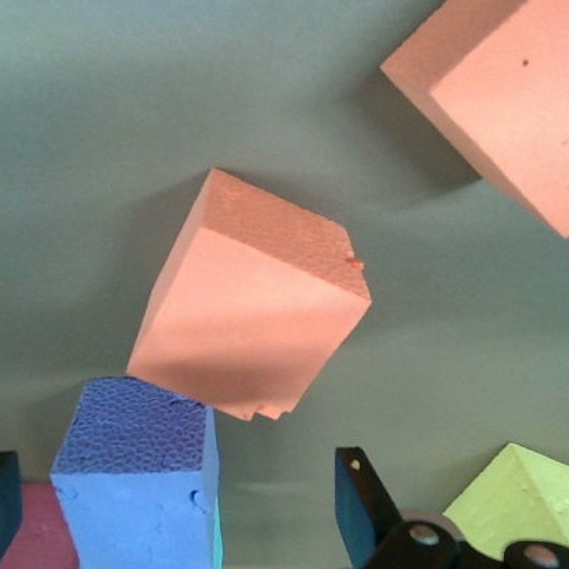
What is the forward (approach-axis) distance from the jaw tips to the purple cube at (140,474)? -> Approx. 4 centimeters.
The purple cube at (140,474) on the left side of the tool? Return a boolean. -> True
